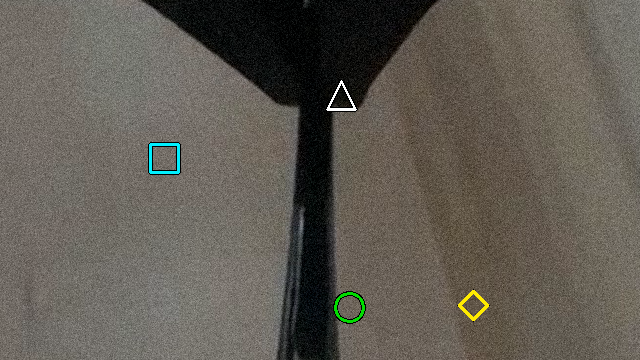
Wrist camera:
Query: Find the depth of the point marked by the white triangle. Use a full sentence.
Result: In camera coordinates, the point marked by the white triangle has a depth of 10.0 centimeters.
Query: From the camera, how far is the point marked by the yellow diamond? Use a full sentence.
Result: The distance from the camera to the point marked by the yellow diamond comes out to 14.0 centimeters.
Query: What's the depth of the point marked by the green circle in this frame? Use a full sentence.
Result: The z-distance from the camera to the point marked by the green circle is 14.1 centimeters.
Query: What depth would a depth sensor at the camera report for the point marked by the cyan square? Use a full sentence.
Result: In camera coordinates, the point marked by the cyan square has a depth of 14.9 centimeters.
